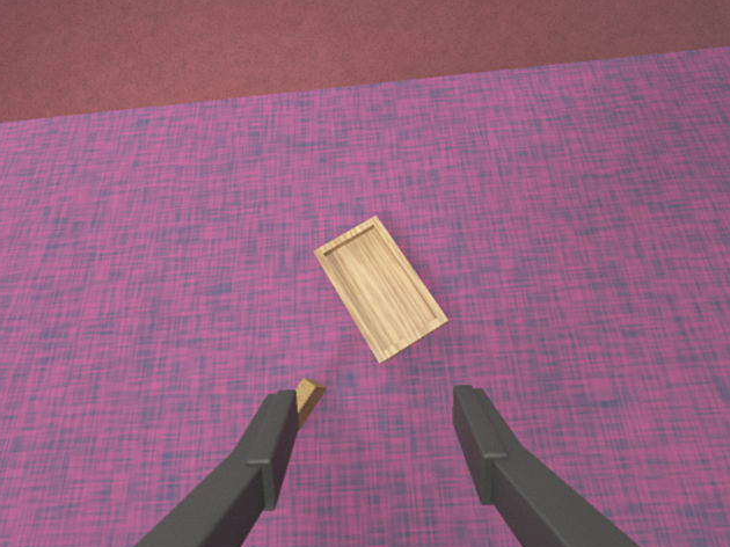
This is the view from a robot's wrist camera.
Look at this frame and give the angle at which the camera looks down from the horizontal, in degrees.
about 71°

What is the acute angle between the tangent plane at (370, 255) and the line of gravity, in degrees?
about 90°

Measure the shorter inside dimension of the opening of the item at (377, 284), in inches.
about 2 inches

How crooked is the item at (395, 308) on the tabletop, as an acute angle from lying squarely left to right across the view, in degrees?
about 59°

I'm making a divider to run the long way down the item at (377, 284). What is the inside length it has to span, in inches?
about 4 inches

